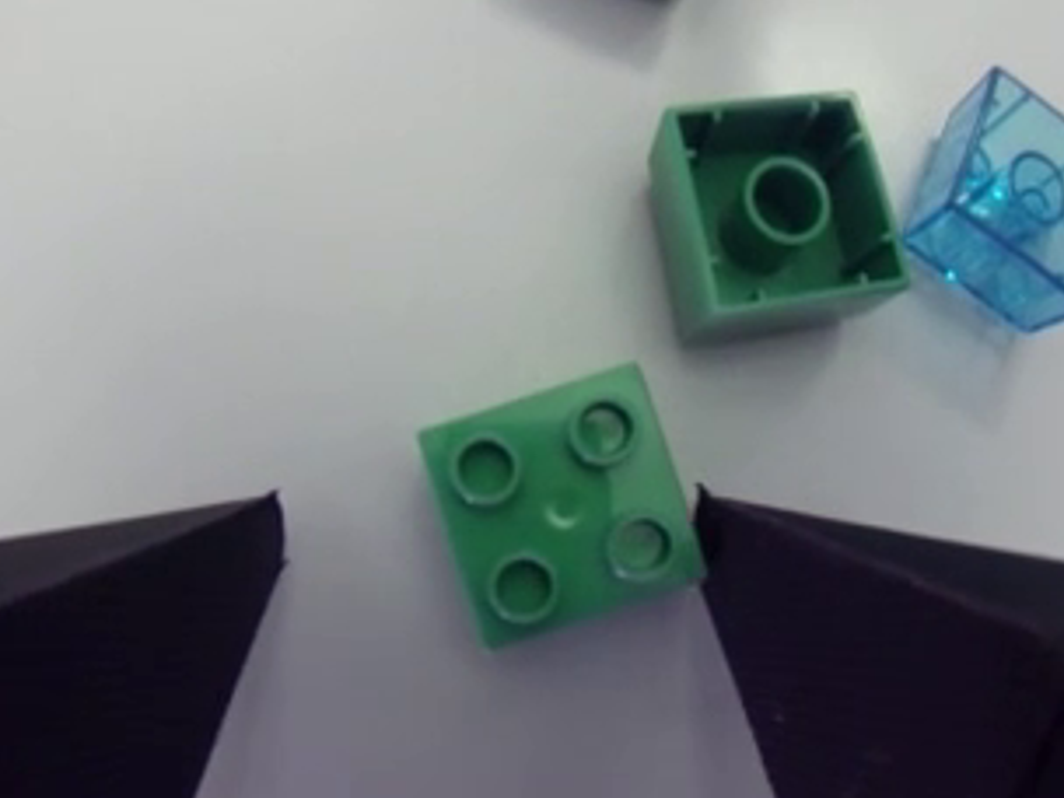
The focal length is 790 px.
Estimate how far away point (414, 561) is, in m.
0.119
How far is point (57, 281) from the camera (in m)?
0.132
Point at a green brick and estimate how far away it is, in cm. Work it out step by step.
Location: (561, 498)
Edges: (450, 542), (673, 468)
Size in the image = sqrt((673 - 450)^2 + (542 - 468)^2) = 235 px
Actual size ≈ 3.1 cm
Depth = focal length * actual size / size in the image = 790 * 3.1 / 235 = 10.4 cm
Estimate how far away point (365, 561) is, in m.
0.119
